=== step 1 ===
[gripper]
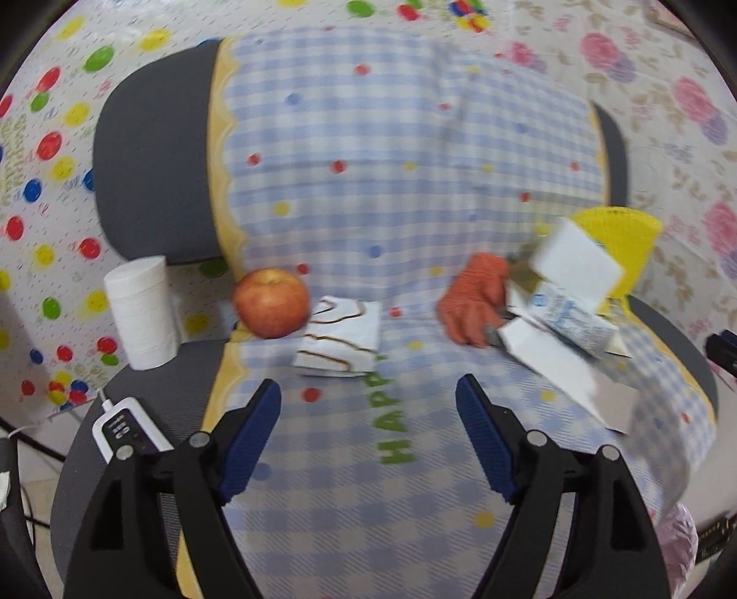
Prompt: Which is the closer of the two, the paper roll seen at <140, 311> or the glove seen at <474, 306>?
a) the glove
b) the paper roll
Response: b)

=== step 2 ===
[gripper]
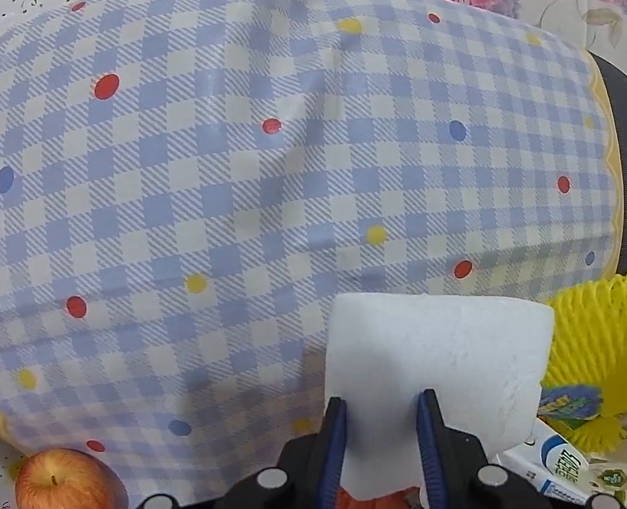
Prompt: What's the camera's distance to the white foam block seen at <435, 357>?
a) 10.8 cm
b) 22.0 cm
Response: a)

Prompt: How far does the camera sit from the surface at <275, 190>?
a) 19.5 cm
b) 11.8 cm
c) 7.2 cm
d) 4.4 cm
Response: a)

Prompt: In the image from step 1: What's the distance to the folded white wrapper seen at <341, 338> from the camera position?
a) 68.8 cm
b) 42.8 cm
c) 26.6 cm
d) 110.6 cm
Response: c)

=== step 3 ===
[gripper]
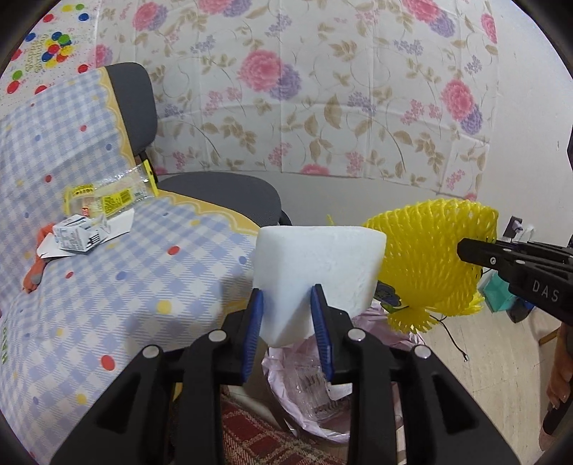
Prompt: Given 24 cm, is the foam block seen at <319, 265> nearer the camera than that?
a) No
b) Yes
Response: b)

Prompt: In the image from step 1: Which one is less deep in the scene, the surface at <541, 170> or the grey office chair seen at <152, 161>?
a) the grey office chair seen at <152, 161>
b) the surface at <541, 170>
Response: a)

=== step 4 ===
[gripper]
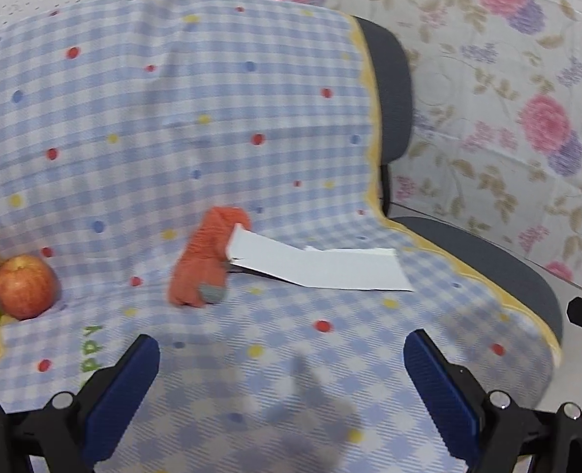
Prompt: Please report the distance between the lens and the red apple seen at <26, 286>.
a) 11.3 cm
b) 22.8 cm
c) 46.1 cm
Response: b)

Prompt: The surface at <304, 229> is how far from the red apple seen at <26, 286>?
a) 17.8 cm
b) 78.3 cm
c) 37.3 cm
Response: c)

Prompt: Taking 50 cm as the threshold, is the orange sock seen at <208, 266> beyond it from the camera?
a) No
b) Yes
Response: a)

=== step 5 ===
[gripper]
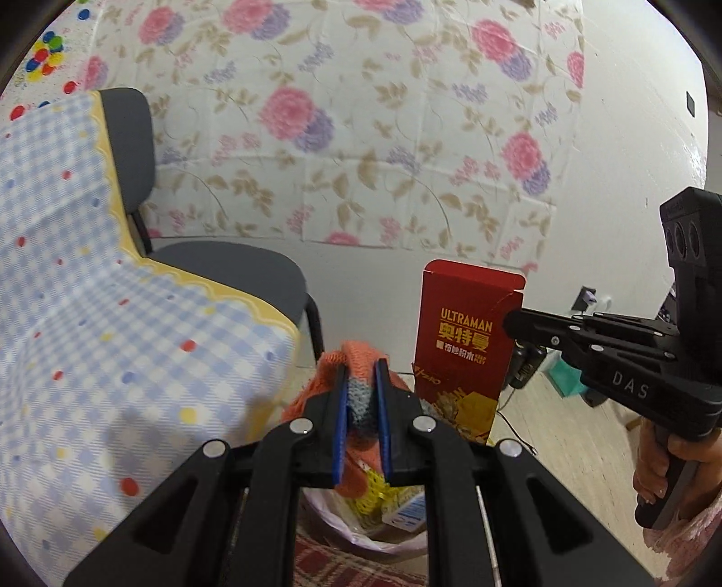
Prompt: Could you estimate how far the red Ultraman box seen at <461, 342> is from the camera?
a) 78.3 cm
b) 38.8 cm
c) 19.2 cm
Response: c)

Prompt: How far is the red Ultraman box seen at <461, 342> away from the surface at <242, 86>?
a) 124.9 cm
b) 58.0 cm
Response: b)

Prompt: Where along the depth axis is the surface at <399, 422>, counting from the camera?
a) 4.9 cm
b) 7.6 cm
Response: b)

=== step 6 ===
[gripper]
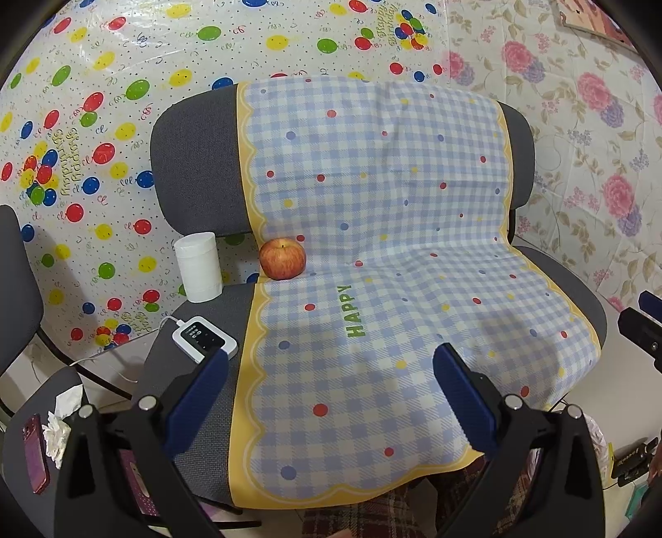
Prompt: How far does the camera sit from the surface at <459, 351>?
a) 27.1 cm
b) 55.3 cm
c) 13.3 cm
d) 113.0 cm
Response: a)

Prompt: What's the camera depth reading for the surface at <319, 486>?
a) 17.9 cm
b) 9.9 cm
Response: a)

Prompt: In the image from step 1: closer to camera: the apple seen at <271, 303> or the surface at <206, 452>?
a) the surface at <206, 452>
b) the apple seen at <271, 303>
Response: a)

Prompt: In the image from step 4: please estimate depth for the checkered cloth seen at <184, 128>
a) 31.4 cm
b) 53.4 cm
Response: a)

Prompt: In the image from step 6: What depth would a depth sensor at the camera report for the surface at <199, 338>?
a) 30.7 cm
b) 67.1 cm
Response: a)

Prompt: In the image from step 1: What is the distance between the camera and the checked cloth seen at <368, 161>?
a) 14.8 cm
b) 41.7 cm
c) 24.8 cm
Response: c)

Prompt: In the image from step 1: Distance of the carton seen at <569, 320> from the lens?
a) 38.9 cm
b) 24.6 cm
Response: b)

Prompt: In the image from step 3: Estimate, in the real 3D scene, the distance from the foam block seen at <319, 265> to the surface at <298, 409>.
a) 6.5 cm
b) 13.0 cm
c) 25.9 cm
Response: c)

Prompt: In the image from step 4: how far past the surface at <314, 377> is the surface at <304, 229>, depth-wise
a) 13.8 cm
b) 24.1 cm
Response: b)

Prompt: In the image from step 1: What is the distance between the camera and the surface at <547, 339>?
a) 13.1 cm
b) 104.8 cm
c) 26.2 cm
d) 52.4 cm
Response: c)

